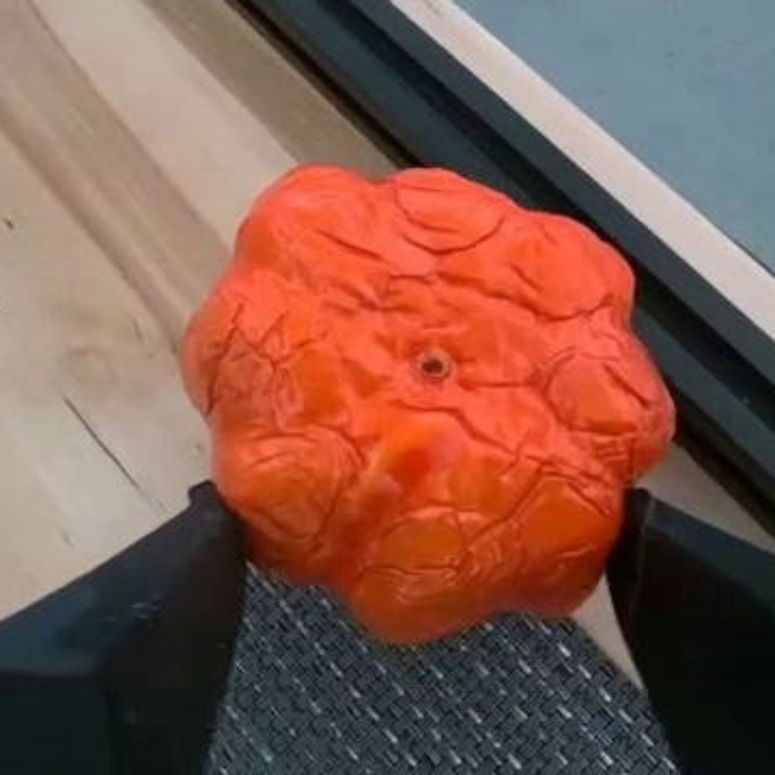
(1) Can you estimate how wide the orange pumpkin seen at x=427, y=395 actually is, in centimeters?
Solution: 6cm
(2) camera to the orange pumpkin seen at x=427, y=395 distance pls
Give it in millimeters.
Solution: 93mm
